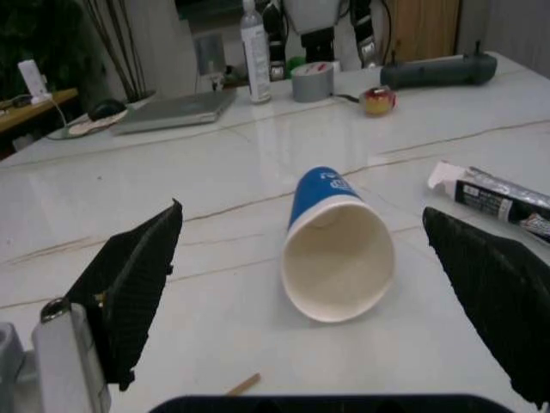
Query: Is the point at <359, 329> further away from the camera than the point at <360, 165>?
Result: no
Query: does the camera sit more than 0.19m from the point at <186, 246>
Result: yes
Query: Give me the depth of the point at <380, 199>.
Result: The range from the camera to the point at <380, 199> is 0.352m.
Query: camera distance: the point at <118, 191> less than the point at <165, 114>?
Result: yes
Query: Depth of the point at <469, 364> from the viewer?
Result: Looking through the camera, the point at <469, 364> is about 0.197m away.
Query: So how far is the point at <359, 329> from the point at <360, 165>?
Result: Between the point at <359, 329> and the point at <360, 165>, the distance is 0.231m.
